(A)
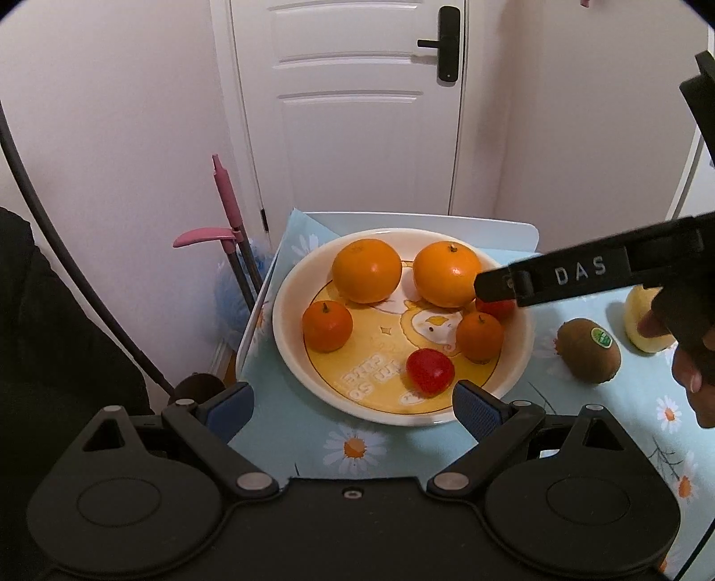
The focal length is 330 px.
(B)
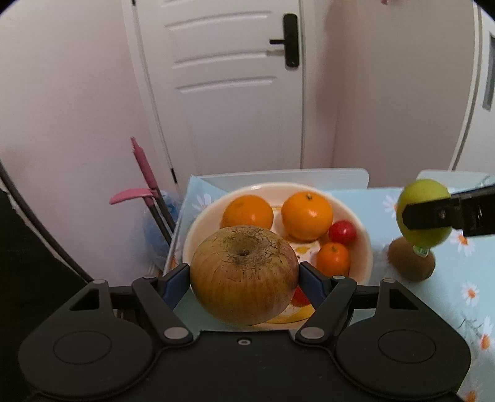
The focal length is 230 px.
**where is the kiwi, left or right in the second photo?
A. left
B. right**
B.

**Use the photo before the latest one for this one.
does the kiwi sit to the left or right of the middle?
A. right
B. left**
A.

